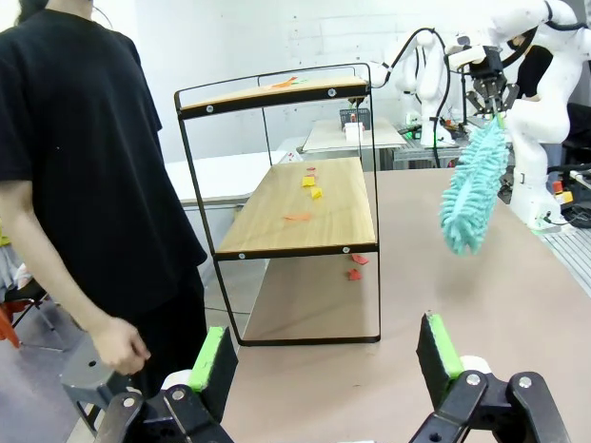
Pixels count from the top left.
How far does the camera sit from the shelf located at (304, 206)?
About 51.7 centimeters.
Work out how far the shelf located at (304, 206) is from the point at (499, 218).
My estimate is 52.5 centimeters.
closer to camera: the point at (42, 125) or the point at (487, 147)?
That would be the point at (42, 125).
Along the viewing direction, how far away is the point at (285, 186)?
60.7 centimeters or so.
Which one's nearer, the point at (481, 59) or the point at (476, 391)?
The point at (476, 391) is in front.
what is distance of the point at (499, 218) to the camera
It's 73.1 centimeters away.
